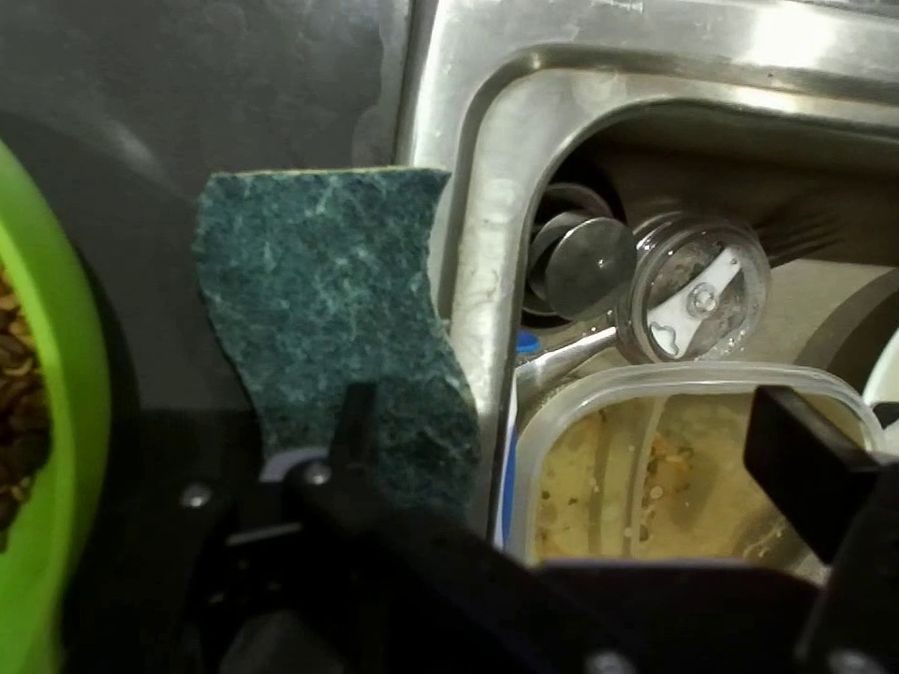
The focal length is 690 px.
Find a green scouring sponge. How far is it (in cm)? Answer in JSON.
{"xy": [326, 261], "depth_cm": 19.0}
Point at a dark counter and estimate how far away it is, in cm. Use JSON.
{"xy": [288, 75], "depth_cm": 19.8}
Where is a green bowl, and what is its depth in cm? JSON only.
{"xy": [66, 319], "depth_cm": 12.9}
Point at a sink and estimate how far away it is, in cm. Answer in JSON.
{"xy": [486, 242], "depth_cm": 21.7}
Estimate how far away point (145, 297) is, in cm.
20.2
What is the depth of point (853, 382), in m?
0.407
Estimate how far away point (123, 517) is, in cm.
21.4
